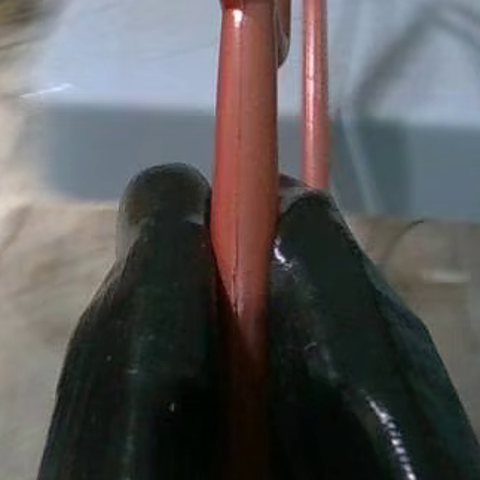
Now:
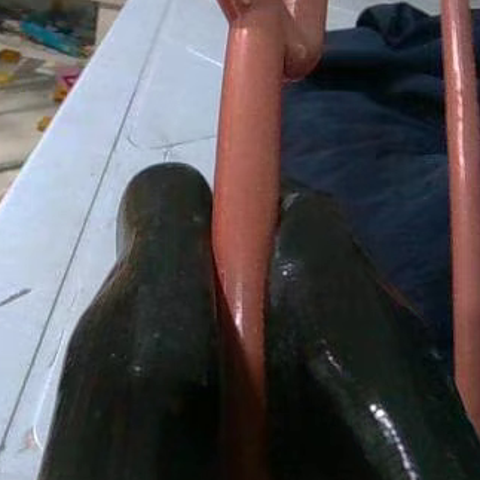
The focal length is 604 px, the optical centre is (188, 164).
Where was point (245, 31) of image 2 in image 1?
moved
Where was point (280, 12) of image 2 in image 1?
on the gripper
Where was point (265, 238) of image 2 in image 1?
on the gripper
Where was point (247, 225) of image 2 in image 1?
moved
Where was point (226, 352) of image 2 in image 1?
on the gripper
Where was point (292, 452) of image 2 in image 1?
on the gripper
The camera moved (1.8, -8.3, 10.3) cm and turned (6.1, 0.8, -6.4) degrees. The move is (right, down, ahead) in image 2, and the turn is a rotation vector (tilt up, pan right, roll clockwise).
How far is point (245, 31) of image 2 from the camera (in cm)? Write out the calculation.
In image 1: it moved, so can't triangulate
Depth by eye ~ 8.7 cm
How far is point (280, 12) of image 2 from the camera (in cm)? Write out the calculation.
In image 1: it moves with the camera, so can't triangulate
Depth by eye ~ 9.0 cm
